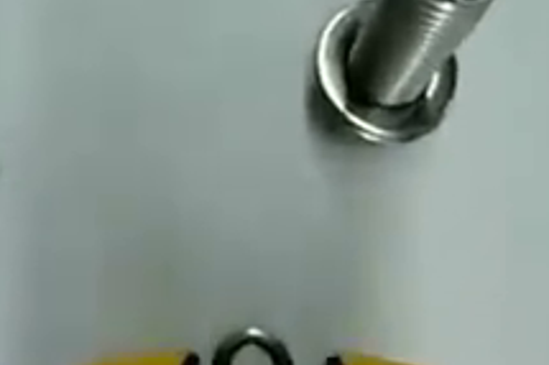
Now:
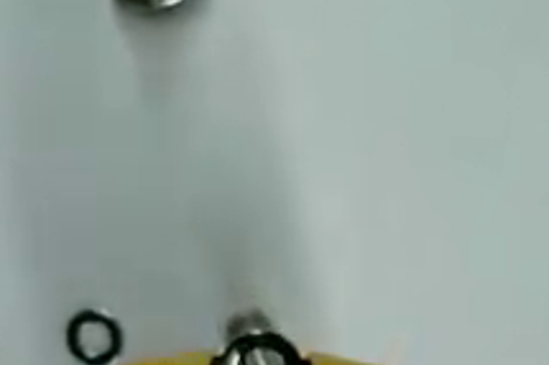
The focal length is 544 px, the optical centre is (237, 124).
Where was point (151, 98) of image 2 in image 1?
[346, 259]
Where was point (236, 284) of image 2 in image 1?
out of view
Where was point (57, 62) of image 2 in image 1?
[220, 188]
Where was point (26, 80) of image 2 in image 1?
[173, 206]
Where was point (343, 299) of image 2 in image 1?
out of view
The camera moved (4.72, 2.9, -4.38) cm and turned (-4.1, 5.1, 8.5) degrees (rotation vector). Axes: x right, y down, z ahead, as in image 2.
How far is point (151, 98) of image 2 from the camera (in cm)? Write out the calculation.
In image 1: (346, 259)
Lens distortion: small
With the camera's turn undone = (346, 259) rotated by (4.1, -5.1, -8.5) degrees = (311, 203)
Disparity in x = 311 - 151 = 160 px
Pixels from centre = 311 - 237 = 74 px
Depth = (focal length * move right - pixels from centre * move ahead) / disparity = (544 * 4.72 - 74 * (-4.38)) / 160 = (2567.68 - (-324.12)) / 160 = 2891.8 / 160 = 18.1 cm
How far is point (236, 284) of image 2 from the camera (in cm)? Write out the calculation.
In image 1: out of view, so can't triangulate
Depth ≈ 16.4 cm
